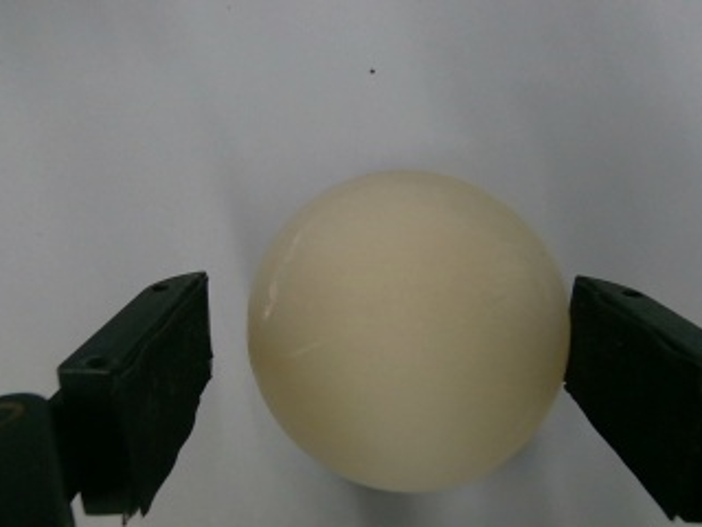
The soap at (409, 319) appears at a camera distance of 90 mm.
From the soap at (409, 319) to the surface at (630, 339) it is 36 mm.
When the surface at (630, 339) and the surface at (332, 249) are compared by camera distance, the farther is the surface at (332, 249).
